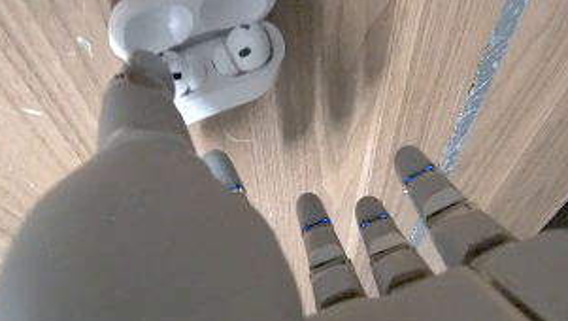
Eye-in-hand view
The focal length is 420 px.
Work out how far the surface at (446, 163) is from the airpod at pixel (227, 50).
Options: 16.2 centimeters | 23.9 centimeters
23.9 centimeters

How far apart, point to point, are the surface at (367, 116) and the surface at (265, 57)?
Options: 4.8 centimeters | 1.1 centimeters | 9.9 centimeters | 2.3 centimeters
9.9 centimeters

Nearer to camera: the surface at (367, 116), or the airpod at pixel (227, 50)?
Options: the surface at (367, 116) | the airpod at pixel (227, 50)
the airpod at pixel (227, 50)

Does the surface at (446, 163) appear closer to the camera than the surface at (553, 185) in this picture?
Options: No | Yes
Yes

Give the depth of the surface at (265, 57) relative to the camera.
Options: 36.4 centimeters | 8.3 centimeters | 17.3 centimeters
17.3 centimeters

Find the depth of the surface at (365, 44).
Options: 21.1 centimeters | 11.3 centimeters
21.1 centimeters

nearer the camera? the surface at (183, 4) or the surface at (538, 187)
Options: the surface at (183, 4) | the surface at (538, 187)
the surface at (183, 4)

